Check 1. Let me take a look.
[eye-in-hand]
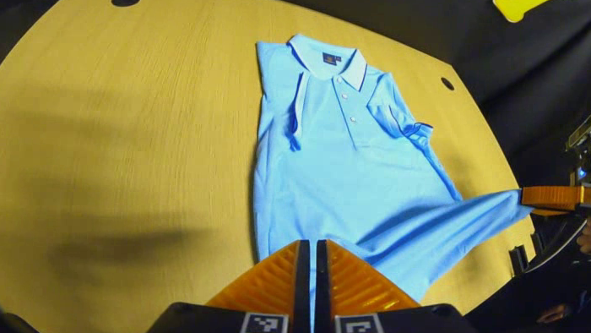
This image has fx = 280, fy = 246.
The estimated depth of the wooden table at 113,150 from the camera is 23.6 centimetres.
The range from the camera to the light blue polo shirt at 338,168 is 34.4 centimetres.
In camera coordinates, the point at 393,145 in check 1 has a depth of 41.6 centimetres.
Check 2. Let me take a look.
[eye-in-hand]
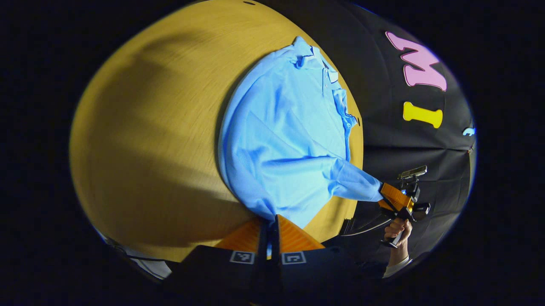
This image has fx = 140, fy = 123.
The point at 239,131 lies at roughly 10.9 centimetres from the camera.
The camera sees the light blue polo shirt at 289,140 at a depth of 15.9 centimetres.
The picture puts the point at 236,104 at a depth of 11.1 centimetres.
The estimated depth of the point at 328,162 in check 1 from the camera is 34.2 centimetres.
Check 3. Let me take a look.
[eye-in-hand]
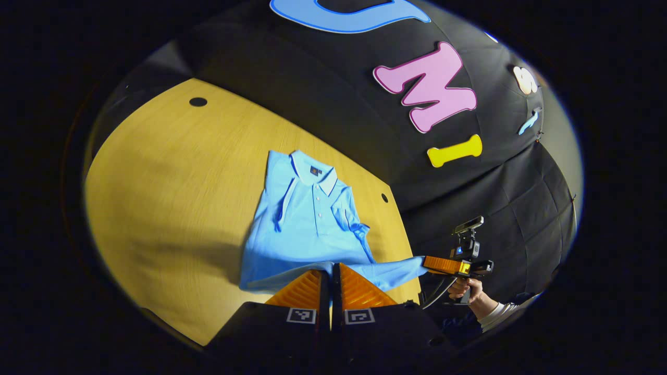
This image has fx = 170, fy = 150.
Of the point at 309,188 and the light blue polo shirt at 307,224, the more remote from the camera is the point at 309,188.
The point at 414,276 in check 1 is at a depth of 27.9 centimetres.
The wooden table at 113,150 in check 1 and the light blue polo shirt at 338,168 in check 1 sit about 26.8 centimetres from each other.
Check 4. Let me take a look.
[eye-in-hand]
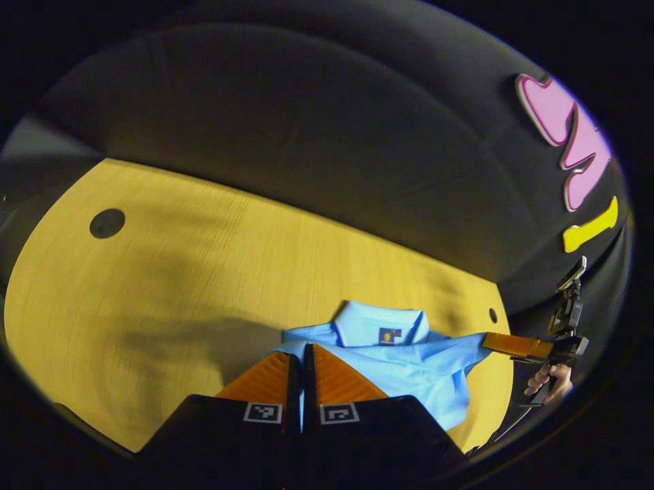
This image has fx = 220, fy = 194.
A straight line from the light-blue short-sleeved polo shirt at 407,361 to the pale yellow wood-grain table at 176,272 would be 30.0 centimetres long.
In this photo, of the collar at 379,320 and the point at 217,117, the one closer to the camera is the point at 217,117.
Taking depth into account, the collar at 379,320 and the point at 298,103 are 29.5 centimetres apart.
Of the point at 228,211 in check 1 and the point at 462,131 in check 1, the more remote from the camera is the point at 462,131 in check 1.
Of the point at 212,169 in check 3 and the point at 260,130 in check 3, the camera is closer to the point at 212,169 in check 3.
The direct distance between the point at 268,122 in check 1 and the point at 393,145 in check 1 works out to 21.0 centimetres.
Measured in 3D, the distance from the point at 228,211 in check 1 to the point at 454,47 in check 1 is 79.6 centimetres.
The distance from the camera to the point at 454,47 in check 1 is 63.5 centimetres.
